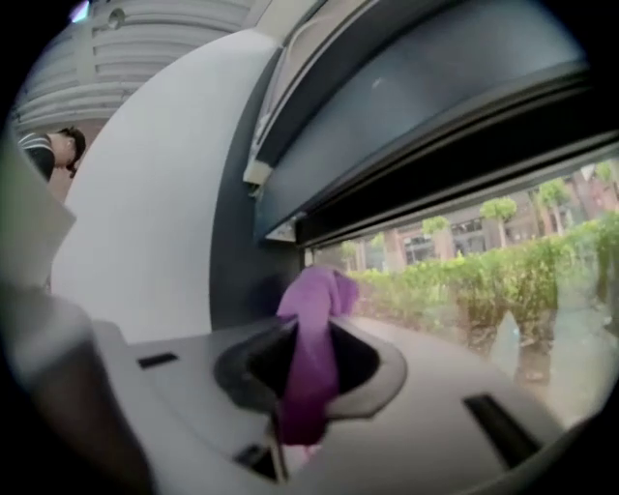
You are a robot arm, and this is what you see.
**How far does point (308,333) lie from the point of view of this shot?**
9.4 cm.

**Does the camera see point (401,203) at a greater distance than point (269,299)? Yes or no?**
No.

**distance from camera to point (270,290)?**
16.1 cm.

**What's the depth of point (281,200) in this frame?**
10.1 cm.

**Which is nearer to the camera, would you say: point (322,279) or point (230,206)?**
Point (322,279).

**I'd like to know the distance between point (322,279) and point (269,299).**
7.8 cm.

